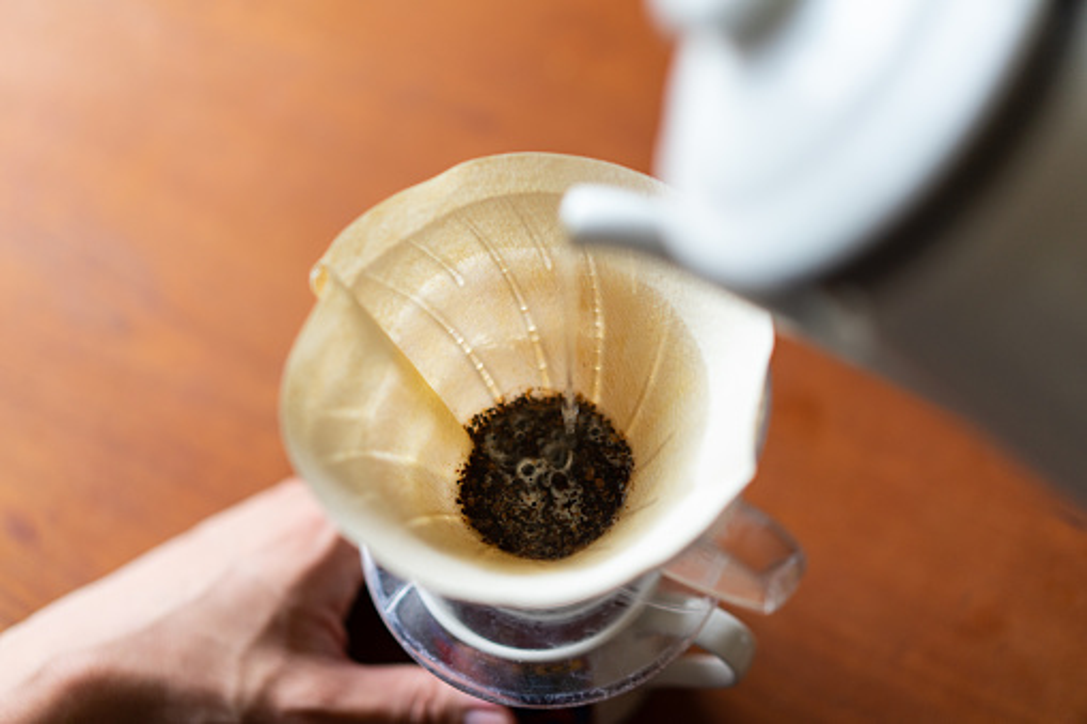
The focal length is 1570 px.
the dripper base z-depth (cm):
43.8
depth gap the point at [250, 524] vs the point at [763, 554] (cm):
9.6
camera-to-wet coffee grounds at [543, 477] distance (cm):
45.5
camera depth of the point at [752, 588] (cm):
43.8
